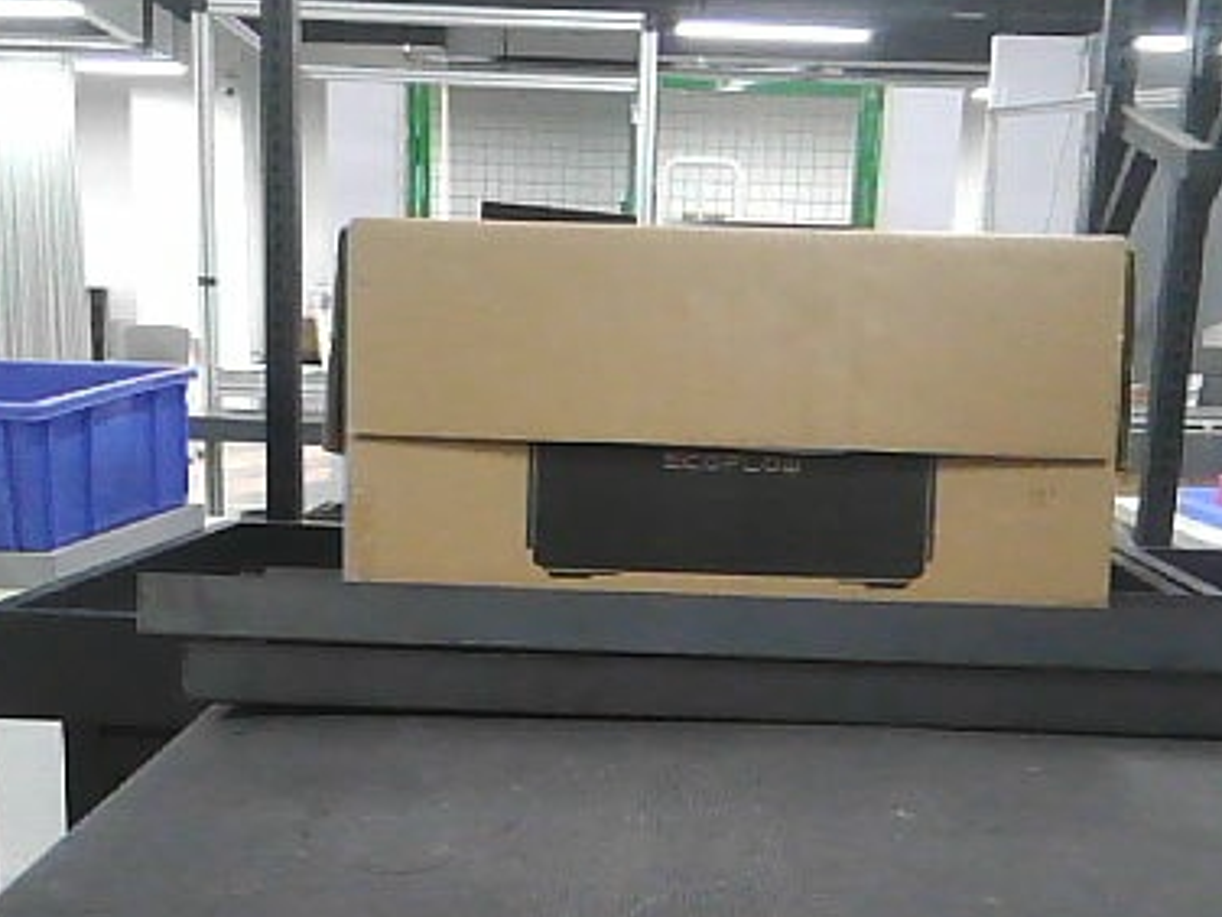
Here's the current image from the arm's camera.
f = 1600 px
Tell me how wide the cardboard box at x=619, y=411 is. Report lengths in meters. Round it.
0.21 meters
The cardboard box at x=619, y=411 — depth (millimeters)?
934 millimeters
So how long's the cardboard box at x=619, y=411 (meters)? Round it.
0.45 meters
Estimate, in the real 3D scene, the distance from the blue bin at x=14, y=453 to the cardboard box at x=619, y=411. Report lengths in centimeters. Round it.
78 centimeters
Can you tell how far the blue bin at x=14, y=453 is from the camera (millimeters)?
1487 millimeters
